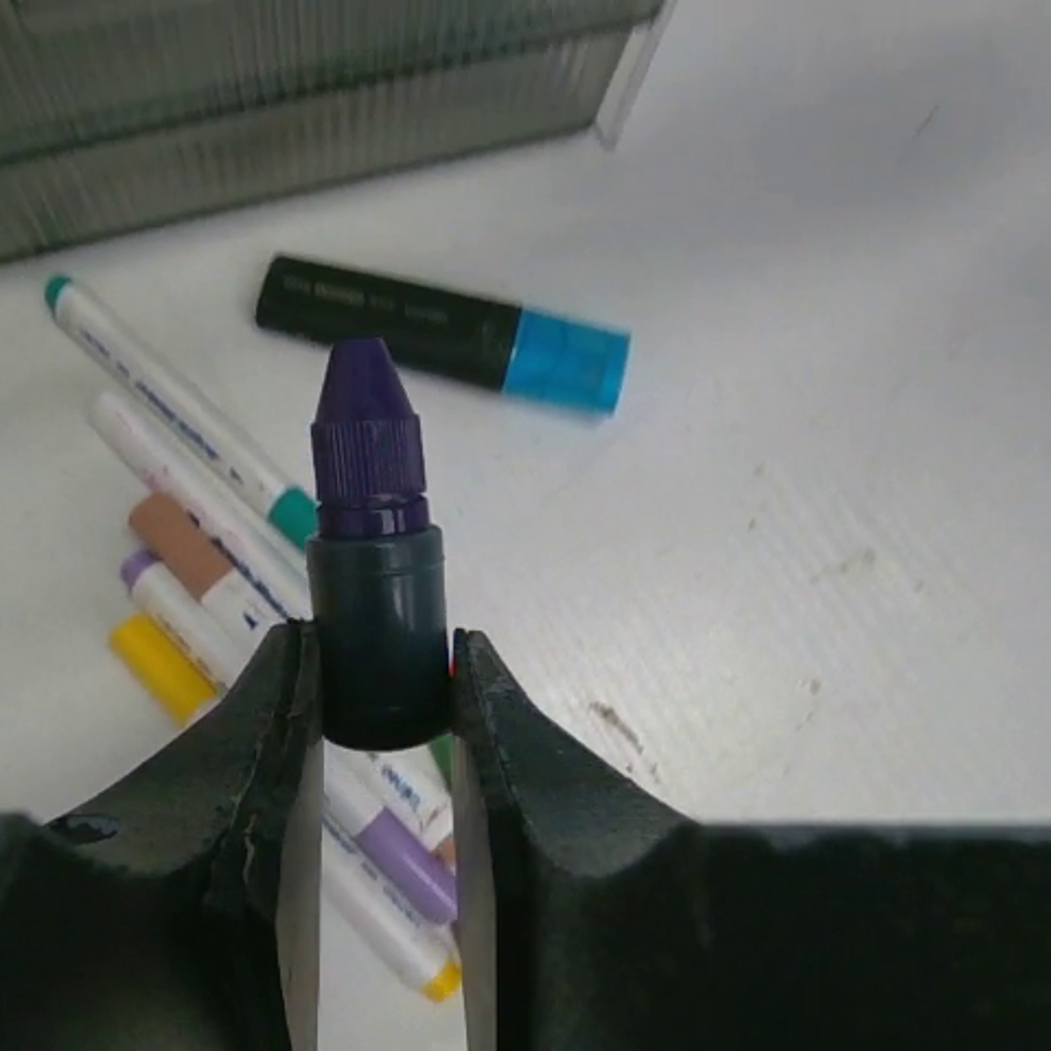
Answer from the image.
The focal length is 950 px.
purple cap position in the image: [373, 528]
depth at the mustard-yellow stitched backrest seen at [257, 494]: Not in frame.
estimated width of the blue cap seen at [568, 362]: 3.0 cm.
